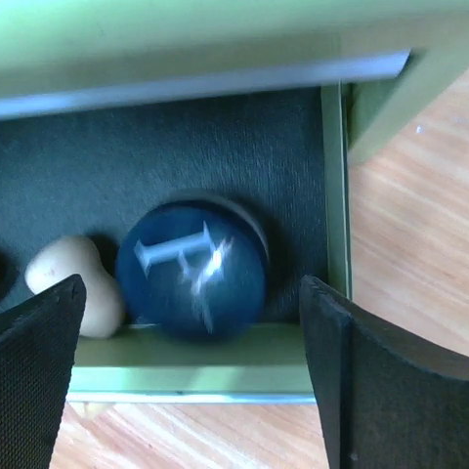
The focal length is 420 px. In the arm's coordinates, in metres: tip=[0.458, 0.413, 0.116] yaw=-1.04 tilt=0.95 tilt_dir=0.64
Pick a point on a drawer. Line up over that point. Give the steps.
Drawer: pixel (25, 181)
Where the gripper would land: (207, 283)
Error right in the image ≈ -0.112 m
Error up in the image ≈ 0.056 m
Image right, in the arm's axes = (cos(yaw), sin(yaw)) = (cos(-1.04), sin(-1.04)) = (0.506, -0.862)
Image up, in the arm's axes = (-sin(yaw), cos(yaw)) = (0.862, 0.506)
Move = error right × image right + error up × image up = -0.112 × (0.506, -0.862) + 0.056 × (0.862, 0.506) = (-0.008, 0.125) m
Goal = tip + move = (0.458, 0.413) + (-0.008, 0.125) = (0.450, 0.538) m
Length of the move = √((-0.008)² + 0.125²) = 0.125 m
Lined up to begin with (within 0.02 m)? 0.125 ≥ 0.02, so no
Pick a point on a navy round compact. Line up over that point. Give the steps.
Navy round compact: pixel (191, 258)
Where the gripper would land: (207, 283)
Error right in the image ≈ -0.006 m
Error up in the image ≈ 0.011 m
Image right, in the arm's axes = (cos(yaw), sin(yaw)) = (cos(-1.04), sin(-1.04)) = (0.506, -0.862)
Image up, in the arm's axes = (-sin(yaw), cos(yaw)) = (0.862, 0.506)
Move = error right × image right + error up × image up = -0.006 × (0.506, -0.862) + 0.011 × (0.862, 0.506) = (0.006, 0.011) m
Goal = tip + move = (0.458, 0.413) + (0.006, 0.011) = (0.464, 0.424) m
Length of the move = √(0.006² + 0.011²) = 0.013 m
Lined up to begin with (within 0.02 m)? 0.013 < 0.02, so yes
